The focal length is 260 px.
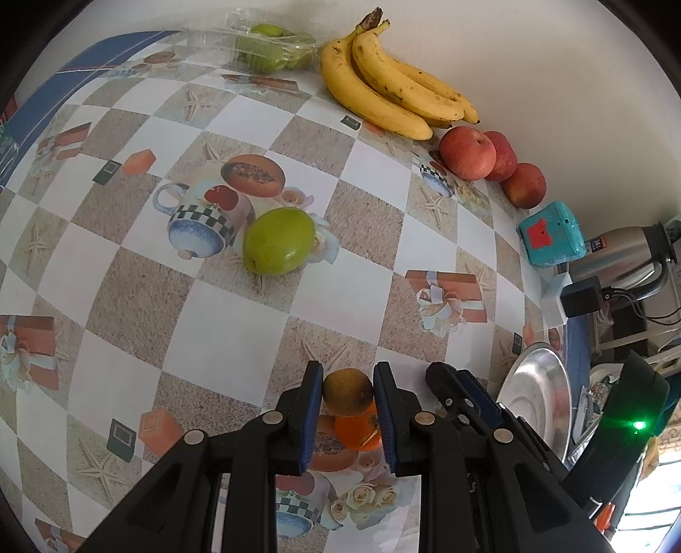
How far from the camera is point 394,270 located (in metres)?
0.20

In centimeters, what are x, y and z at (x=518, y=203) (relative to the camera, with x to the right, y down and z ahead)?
(27.7, -15.3, 32.9)

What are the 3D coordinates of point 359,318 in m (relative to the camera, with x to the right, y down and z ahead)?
(0.010, 0.014, 0.183)

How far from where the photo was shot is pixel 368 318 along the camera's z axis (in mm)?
186

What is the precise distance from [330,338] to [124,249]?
15.8 centimetres

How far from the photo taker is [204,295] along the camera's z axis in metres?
0.15

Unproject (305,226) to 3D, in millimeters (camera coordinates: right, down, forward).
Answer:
(-24, -44, 152)

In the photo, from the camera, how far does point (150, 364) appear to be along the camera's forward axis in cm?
12.2

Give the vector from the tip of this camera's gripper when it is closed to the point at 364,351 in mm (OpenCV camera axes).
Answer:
(14, 1, 48)

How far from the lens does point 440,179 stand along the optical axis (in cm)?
26.2

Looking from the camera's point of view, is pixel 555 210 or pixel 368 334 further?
pixel 555 210

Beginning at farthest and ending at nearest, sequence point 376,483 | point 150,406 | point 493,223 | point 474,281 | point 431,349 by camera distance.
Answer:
1. point 493,223
2. point 474,281
3. point 431,349
4. point 376,483
5. point 150,406

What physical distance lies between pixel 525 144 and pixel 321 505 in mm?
550

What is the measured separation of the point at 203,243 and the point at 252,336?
0.07 metres

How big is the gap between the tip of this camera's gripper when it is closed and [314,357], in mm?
39

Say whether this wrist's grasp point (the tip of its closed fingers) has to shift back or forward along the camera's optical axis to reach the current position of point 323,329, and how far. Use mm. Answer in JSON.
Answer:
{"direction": "forward", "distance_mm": 40}

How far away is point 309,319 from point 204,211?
0.350ft

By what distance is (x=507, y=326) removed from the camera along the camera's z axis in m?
0.25

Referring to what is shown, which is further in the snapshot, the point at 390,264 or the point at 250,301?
the point at 390,264

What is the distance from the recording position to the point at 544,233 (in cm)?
28.0

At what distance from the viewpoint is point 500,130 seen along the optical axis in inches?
12.12

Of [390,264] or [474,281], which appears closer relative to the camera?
[390,264]

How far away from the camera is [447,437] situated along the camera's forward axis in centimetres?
6.7

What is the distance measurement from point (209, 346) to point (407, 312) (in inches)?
5.68

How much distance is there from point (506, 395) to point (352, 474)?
18.3cm

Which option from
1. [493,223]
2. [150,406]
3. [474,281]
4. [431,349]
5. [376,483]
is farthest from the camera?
[493,223]

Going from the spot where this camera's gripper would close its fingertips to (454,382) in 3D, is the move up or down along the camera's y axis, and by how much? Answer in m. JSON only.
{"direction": "down", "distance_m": 0.021}
